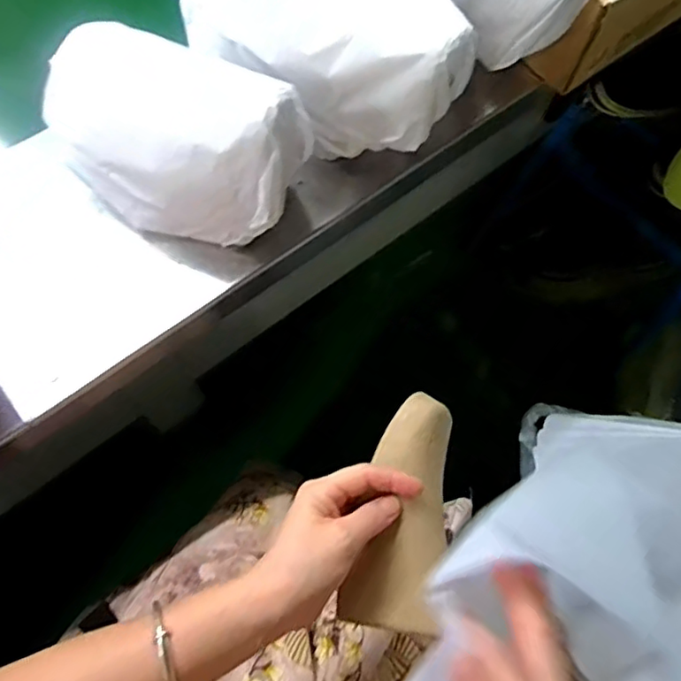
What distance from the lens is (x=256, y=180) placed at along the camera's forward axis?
0.437m

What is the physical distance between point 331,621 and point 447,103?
1.506ft

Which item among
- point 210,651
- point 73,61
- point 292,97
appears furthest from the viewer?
point 73,61

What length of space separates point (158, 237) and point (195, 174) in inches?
3.87

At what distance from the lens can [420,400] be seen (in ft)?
1.546

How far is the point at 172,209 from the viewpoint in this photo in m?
0.476

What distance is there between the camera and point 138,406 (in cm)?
95.7

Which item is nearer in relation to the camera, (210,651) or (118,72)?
(210,651)

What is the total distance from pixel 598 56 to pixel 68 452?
2.804 feet

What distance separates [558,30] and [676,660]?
2.259ft

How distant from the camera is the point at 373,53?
16.92 inches

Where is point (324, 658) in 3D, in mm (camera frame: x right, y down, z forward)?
(-15, 282, 548)

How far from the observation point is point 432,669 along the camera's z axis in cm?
31.9

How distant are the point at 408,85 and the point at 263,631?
372 millimetres

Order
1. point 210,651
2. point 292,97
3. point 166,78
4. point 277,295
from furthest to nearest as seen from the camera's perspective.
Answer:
point 277,295 → point 166,78 → point 292,97 → point 210,651

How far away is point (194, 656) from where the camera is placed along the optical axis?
37.1 centimetres

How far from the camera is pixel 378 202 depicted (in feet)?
1.829

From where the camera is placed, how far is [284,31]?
45.2cm

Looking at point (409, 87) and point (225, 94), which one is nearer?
point (409, 87)

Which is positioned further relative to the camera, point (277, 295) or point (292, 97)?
point (277, 295)

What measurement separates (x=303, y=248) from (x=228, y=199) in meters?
0.098

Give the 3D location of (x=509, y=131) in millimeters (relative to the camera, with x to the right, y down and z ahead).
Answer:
(300, -371, 1095)

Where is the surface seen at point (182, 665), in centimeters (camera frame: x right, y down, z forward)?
(-9.4, 19.4, 36.8)
